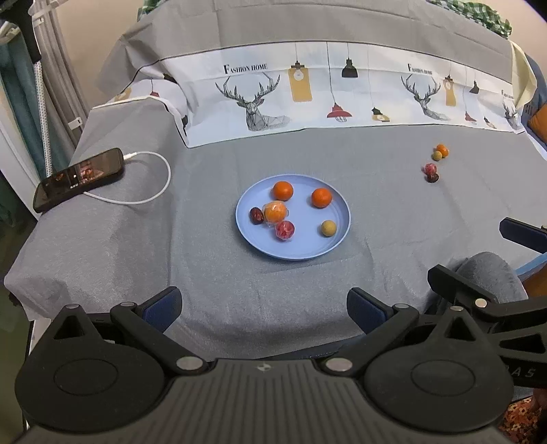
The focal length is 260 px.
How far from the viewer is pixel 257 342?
1.134 feet

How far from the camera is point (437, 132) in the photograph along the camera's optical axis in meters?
0.65

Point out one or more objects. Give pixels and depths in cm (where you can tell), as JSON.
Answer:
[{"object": "printed deer cloth", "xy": [342, 92], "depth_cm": 69.3}, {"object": "tan ball", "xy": [328, 227], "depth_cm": 41.7}, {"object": "wrapped red fruit", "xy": [284, 230], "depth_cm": 41.0}, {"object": "blue plate", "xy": [301, 247], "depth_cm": 41.5}, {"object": "white charging cable", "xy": [146, 200]}, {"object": "dark date", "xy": [256, 215], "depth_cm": 44.3}]

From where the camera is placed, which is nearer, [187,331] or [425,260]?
[187,331]

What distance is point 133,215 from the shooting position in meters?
0.32

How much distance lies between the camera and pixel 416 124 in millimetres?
670

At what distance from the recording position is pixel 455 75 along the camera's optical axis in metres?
0.65

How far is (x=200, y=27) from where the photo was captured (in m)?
0.54

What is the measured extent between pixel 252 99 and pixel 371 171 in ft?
1.31

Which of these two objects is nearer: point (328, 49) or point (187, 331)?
point (187, 331)

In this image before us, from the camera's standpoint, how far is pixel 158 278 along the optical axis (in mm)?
330

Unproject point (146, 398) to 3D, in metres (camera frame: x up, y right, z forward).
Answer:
(-0.039, -0.027, 0.043)

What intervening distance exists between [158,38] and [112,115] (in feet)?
1.00

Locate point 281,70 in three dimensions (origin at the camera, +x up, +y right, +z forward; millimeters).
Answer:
(467, 44, 651)

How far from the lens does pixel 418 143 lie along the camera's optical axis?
23.81 inches

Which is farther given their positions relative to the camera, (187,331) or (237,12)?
(237,12)

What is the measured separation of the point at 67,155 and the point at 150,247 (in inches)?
28.37

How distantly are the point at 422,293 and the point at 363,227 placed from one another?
15.8 centimetres
